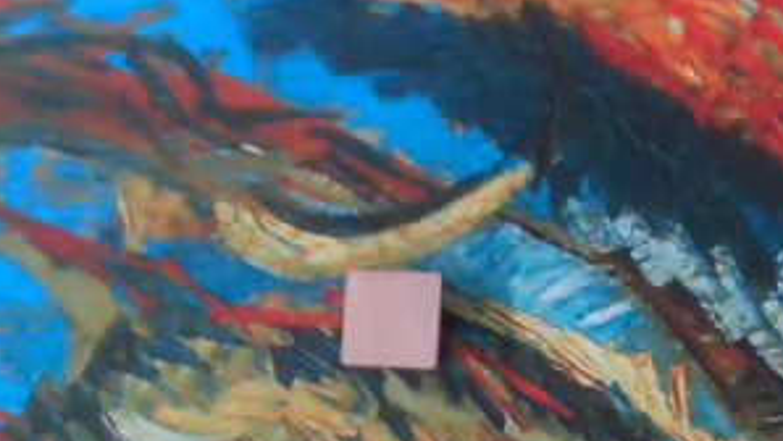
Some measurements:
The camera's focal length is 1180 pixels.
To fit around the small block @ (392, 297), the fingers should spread 3 centimeters.
